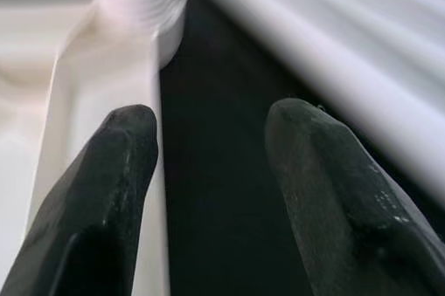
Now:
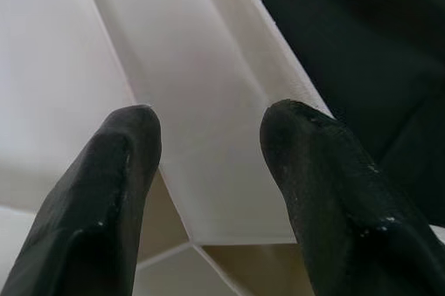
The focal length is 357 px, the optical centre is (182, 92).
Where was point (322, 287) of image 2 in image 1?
on the gripper
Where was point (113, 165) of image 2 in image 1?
on the gripper
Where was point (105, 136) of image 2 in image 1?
on the gripper
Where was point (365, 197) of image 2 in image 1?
on the gripper
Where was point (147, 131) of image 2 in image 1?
on the gripper
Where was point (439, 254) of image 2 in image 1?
on the gripper
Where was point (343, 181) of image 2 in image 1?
on the gripper
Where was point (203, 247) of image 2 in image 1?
out of view
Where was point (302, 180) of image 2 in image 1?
on the gripper
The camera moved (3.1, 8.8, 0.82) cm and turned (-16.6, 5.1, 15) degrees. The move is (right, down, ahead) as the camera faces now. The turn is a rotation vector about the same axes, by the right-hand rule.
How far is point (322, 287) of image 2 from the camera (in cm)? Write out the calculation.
In image 1: it moves with the camera, so can't triangulate
Estimated depth ~ 6.7 cm
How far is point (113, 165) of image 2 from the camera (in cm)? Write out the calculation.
In image 1: it moves with the camera, so can't triangulate
Estimated depth ~ 6.7 cm
